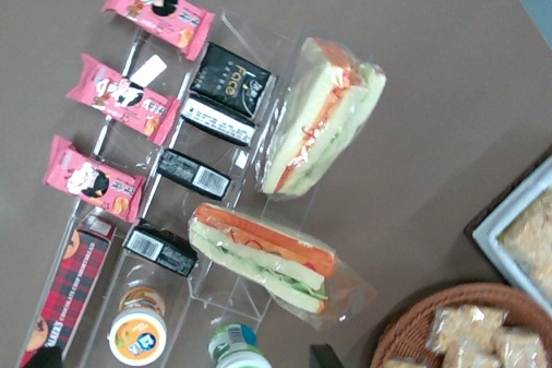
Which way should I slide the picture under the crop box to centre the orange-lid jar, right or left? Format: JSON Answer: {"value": "right"}
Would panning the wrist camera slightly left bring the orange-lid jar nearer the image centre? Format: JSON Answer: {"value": "yes"}
